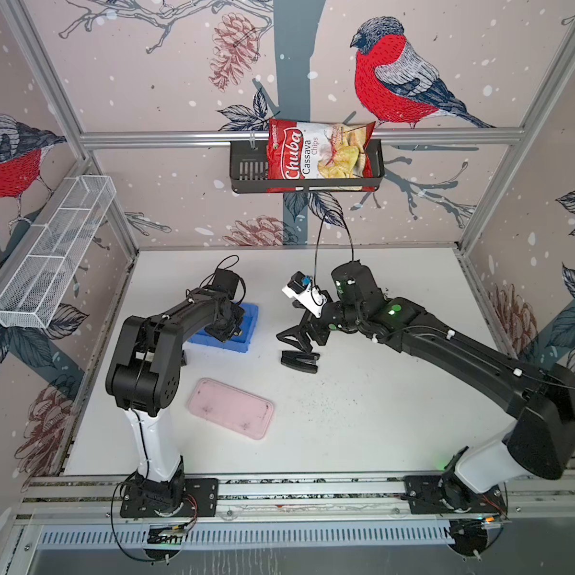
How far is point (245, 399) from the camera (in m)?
0.871
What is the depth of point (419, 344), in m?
0.534
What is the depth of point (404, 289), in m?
1.109
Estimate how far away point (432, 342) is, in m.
0.525
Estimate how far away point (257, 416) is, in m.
0.830
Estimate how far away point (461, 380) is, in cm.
50.8
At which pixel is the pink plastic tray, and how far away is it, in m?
(212, 400), 0.874 m
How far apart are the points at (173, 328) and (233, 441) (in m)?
0.434
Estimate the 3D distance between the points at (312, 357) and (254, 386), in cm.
17.1
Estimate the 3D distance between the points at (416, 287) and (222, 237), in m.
0.681
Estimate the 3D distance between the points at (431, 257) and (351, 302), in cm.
72.5
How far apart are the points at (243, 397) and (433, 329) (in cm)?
52.5
